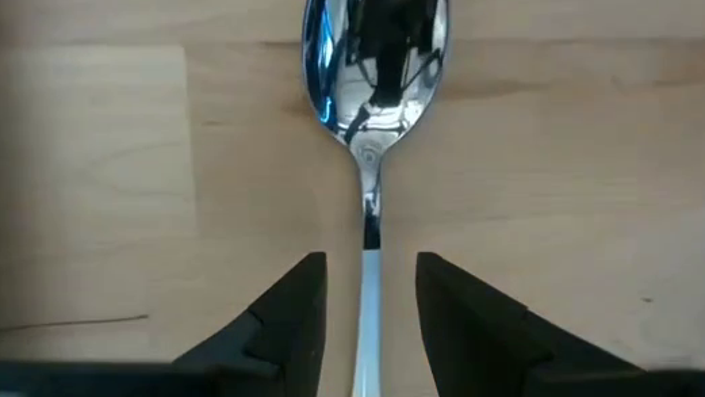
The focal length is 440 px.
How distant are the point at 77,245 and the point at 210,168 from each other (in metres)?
0.036

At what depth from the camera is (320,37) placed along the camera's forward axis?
0.101m

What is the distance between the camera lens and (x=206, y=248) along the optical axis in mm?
106

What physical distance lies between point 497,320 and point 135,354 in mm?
86

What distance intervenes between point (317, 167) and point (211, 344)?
5.7 centimetres

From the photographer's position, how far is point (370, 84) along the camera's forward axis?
10.3cm

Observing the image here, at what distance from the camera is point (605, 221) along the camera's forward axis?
0.405 feet

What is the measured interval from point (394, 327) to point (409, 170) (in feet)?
0.136

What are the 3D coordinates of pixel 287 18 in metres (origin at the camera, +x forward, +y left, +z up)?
(0.103, 0.016, 0.043)

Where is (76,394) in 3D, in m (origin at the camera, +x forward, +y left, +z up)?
(0.033, 0.021, -0.015)

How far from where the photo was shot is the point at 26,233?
98 millimetres

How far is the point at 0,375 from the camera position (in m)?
0.032

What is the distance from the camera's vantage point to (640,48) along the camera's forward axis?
0.120 metres

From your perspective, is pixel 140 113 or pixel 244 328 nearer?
pixel 244 328

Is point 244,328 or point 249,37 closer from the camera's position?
point 244,328

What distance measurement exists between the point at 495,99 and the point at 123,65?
0.092 metres

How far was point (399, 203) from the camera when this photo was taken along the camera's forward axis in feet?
0.370

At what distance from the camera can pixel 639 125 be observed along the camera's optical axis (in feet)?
0.401

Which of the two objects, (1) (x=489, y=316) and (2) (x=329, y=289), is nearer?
(1) (x=489, y=316)

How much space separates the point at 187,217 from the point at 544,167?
93 mm

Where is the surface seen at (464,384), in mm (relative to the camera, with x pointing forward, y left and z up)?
(78, -20, -33)
